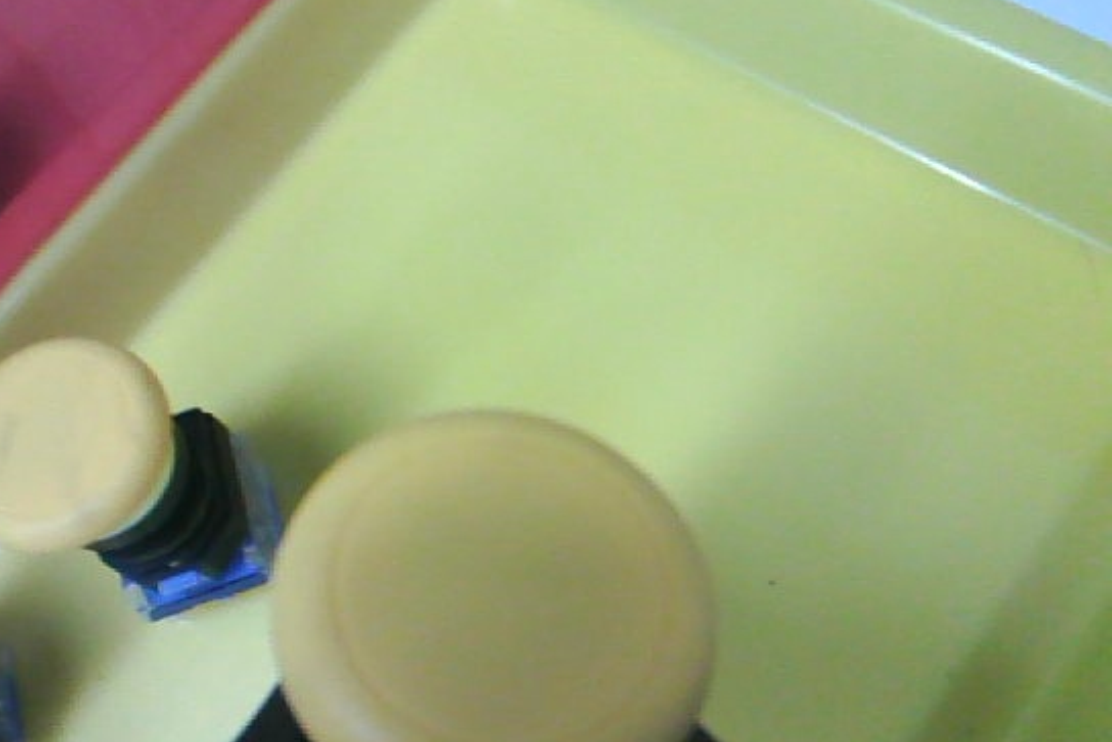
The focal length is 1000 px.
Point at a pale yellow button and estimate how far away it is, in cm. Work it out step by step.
Position in the image: (491, 599)
Endpoints: (274, 625), (712, 625)
Size in the image = 712 - 274 = 438 px
True size ≈ 3.4 cm
Distance = focal length · true size / size in the image = 1000 · 3.4 / 438 = 7.8 cm
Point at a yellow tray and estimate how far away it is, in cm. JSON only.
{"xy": [781, 242], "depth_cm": 23.9}
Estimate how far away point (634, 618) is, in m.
0.077
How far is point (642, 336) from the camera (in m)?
0.237
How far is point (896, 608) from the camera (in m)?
0.209
